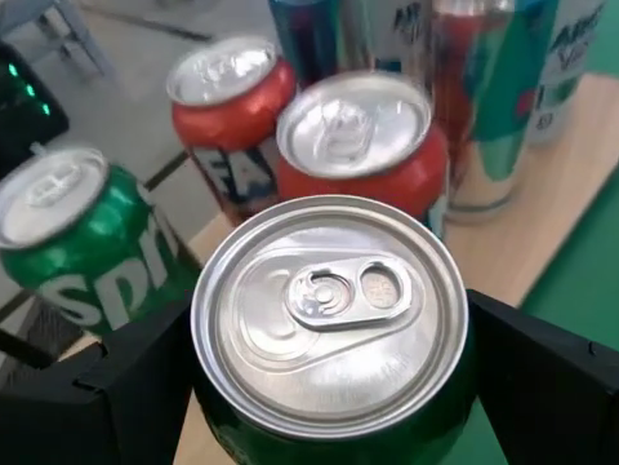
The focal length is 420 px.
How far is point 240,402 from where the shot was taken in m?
0.07

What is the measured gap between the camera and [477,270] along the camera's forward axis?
0.24 metres

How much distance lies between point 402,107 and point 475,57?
53mm

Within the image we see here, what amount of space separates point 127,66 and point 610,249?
2971 millimetres

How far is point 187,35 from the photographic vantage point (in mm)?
2767

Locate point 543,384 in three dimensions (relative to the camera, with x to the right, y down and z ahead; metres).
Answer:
(0.041, 0.027, 0.075)

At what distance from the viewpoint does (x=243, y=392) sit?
75 millimetres

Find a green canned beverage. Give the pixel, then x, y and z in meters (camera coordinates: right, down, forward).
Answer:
(325,310), at (0.003, 0.015, 0.081)

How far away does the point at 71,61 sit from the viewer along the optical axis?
2.90m

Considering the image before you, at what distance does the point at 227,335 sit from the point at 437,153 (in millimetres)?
99

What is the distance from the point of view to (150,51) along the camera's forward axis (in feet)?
9.01

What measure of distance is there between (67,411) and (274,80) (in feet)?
0.53

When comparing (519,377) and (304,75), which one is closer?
(519,377)

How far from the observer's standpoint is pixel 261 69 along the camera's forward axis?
0.19 m

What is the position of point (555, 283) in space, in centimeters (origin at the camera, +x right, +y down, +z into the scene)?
(15.6, 3.2, 27.1)

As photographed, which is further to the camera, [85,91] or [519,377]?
[85,91]

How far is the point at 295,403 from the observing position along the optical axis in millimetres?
73

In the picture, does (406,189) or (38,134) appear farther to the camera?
(38,134)
